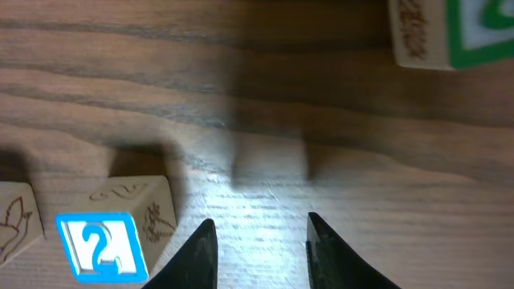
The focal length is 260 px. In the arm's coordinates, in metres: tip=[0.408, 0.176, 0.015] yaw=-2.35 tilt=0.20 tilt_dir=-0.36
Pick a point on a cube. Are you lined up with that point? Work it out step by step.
Cube: at (20, 221)
Spot straight below the gripper: (258, 209)
Offset right in the image ≈ -0.108 m
Offset up in the image ≈ -0.007 m
Image right, in the arm's axes = (cos(yaw), sin(yaw)) = (cos(-2.35), sin(-2.35)) = (-0.703, -0.711)
Image up, in the arm's axes = (-sin(yaw), cos(yaw)) = (0.711, -0.703)
Move = offset right * image right + offset up * image up = -0.108 * (-0.703, -0.711) + (-0.007) * (0.711, -0.703) = (0.071, 0.082) m
New position = tip + move = (0.408, 0.176) + (0.071, 0.082) = (0.479, 0.258) m
Distance to move = sqrt(0.071^2 + 0.082^2) = 0.108 m
Lined up (within 0.02 m)? 0.108 >= 0.02, so no
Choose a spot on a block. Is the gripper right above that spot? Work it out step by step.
Block: at (116, 225)
Spot straight below the gripper: (258, 209)
Offset right in the image ≈ -0.047 m
Offset up in the image ≈ 0.007 m (as if seen from straight overhead; perspective puts the point's pixel below the landing spot)
Image right, in the arm's axes = (cos(yaw), sin(yaw)) = (cos(-2.35), sin(-2.35)) = (-0.703, -0.711)
Image up, in the arm's axes = (-sin(yaw), cos(yaw)) = (0.711, -0.703)
Move = offset right * image right + offset up * image up = -0.047 * (-0.703, -0.711) + 0.007 * (0.711, -0.703) = (0.038, 0.028) m
New position = tip + move = (0.408, 0.176) + (0.038, 0.028) = (0.446, 0.204) m
Distance to move = sqrt(0.038^2 + 0.028^2) = 0.047 m
Lined up (within 0.02 m)? 0.047 >= 0.02, so no
